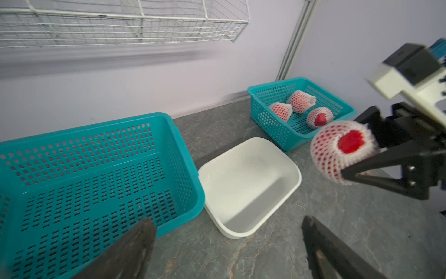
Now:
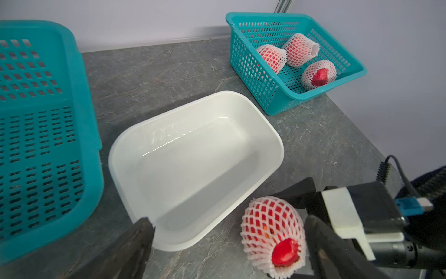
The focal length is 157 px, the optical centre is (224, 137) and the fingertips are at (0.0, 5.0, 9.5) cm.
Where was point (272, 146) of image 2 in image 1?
[291, 173]
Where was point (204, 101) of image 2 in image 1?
[241, 146]
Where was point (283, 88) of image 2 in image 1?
[293, 131]
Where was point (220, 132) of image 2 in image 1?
[253, 166]
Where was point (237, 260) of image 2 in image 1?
[279, 256]
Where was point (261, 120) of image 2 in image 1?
[281, 155]
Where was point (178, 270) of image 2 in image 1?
[239, 261]
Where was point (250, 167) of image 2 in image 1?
[278, 189]
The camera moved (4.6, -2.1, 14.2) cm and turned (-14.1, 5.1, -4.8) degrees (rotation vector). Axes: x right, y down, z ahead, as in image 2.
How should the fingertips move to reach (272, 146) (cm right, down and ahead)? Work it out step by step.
In image 1: (291, 173)
Lens distortion: small
Without the rotation = (291, 173) rotated by (14.1, -5.1, 4.8) degrees = (272, 138)
Parallax in y = 138 − 146 = -8 px, too small to triangulate
Estimated depth ≈ 28.8 cm
Right of the camera ≈ 8.7 cm
Down from the camera ≈ 1.5 cm
Offset = (right, down, depth) − fingertips = (8.7, 1.5, 28.8) − (0.0, 5.0, 9.5) = (8.7, -3.5, 19.3) cm
Between the fingers? no
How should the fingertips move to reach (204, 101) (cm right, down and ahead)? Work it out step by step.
In image 1: (241, 146)
Lens distortion: small
Without the rotation = (241, 146) rotated by (14.1, -5.1, 4.8) degrees = (228, 108)
Parallax in x = 228 − 204 = 24 px
Pixels from centre = 228 − 224 = 4 px
Depth = (focal length × move right − pixels from centre × move ahead) ÷ parallax = (157 × 4.6 − 4 × 14.2) ÷ 24 = (722.2 − 56.8) ÷ 24 = 665.4 ÷ 24 = 27.7 cm
Right of the camera ≈ -3.5 cm
Down from the camera ≈ -6.0 cm
Offset = (right, down, depth) − fingertips = (-3.5, -6.0, 27.7) − (0.0, 5.0, 9.5) = (-3.5, -11.0, 18.2) cm
Between the fingers? no
